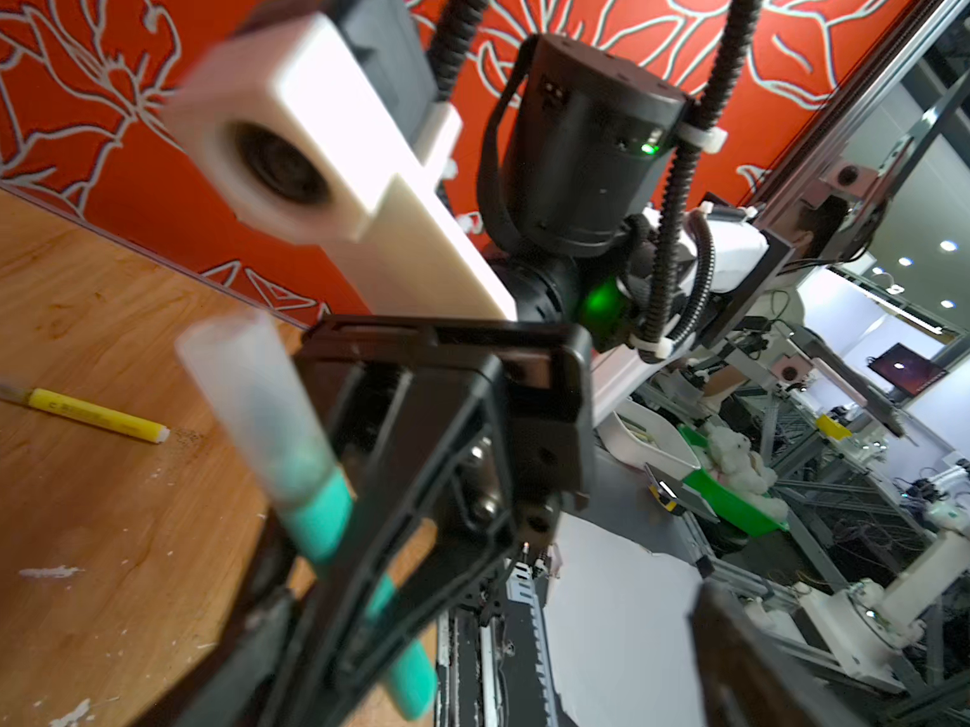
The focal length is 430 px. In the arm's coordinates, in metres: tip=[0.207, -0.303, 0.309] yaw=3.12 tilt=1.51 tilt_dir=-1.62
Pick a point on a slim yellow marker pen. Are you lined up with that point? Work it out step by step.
Slim yellow marker pen: at (87, 411)
Going straight down, the gripper lands at: (398, 709)
Error right in the picture ≈ -0.234 m
Error up in the picture ≈ 0.244 m
Picture right, in the arm's axes = (cos(yaw), sin(yaw)) = (cos(3.12), sin(3.12)) = (-1.000, 0.022)
Picture up, in the arm's axes = (-sin(yaw), cos(yaw)) = (-0.022, -1.000)
Move = error right · picture right + error up · picture up = -0.234 · (-1.000, 0.022) + 0.244 · (-0.022, -1.000) = (0.229, -0.249) m
Target = tip + move = (0.207, -0.303) + (0.229, -0.249) = (0.436, -0.552) m
Distance to move = √(0.229² + (-0.249)²) = 0.338 m
Lined up (within 0.02 m)? 0.338 ≥ 0.02, so no
